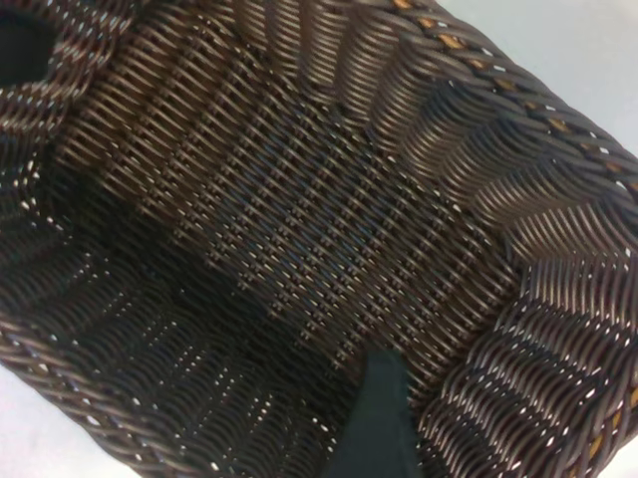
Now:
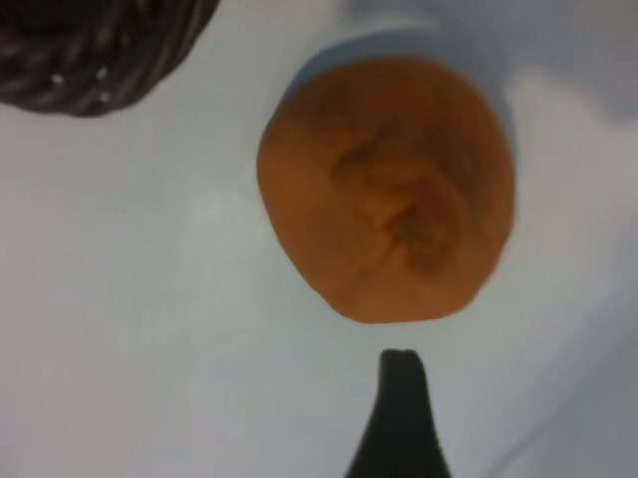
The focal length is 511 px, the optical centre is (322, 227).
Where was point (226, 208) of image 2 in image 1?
out of view
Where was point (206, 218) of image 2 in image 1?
out of view
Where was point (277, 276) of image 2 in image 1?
out of view
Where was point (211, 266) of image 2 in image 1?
out of view
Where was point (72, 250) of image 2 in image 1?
out of view
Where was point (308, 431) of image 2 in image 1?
out of view
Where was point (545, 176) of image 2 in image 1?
out of view
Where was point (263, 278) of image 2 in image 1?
out of view
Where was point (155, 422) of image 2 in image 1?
out of view
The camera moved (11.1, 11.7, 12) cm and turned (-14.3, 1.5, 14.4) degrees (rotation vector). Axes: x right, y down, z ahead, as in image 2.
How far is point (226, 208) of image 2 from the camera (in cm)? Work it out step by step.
Same point in image 1: out of view, so can't triangulate
Depth by eye ≈ 20.3 cm
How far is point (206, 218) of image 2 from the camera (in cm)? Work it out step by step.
Same point in image 1: out of view, so can't triangulate
Depth by eye ≈ 20.4 cm
